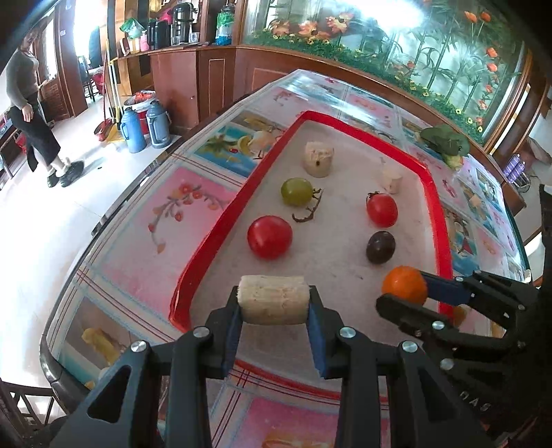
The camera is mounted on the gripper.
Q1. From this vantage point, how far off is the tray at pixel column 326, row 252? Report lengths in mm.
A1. 166 mm

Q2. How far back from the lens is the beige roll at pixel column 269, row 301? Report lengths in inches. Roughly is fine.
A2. 4 in

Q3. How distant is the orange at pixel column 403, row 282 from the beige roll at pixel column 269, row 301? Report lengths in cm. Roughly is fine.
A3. 9 cm

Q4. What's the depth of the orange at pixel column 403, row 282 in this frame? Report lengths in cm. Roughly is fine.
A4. 12 cm

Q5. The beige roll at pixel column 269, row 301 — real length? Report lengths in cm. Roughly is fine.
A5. 3 cm

